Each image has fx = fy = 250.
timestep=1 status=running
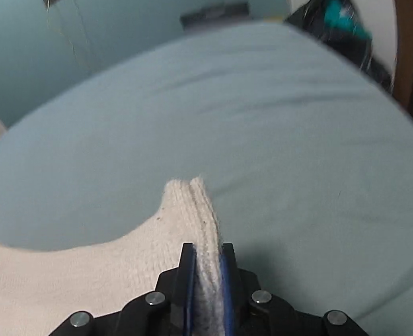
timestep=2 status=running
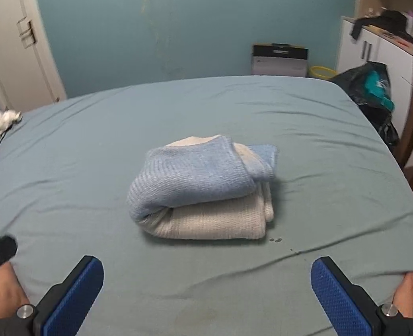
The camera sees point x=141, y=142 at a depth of 29.5 inches.
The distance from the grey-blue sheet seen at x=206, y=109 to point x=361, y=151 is 22.0 inches.
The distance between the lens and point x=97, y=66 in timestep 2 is 72.1 inches.
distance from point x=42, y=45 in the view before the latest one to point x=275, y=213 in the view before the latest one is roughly 75.3 inches
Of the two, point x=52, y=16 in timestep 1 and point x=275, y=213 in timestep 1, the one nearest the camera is point x=275, y=213 in timestep 1.
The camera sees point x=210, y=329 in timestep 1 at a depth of 3.5 inches.
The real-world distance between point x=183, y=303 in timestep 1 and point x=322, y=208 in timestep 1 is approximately 5.7 inches.
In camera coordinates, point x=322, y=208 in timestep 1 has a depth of 7.1 inches.
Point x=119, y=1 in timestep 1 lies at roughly 49.0 inches from the camera.
